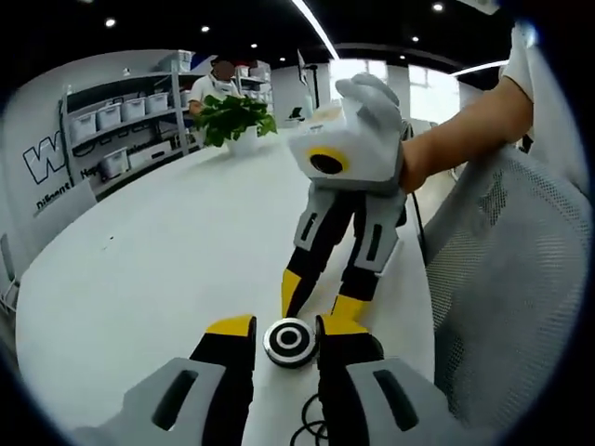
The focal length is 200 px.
For the potted plant at column 233, row 116 versus the spot at pixel column 359, row 144, the deeper object is the potted plant at column 233, row 116.
From the potted plant at column 233, row 116 to the spot at pixel column 161, row 249 it is 62.6 centimetres.
From where the picture was taken, the spot at pixel column 293, row 229 is about 29.6 centimetres away.
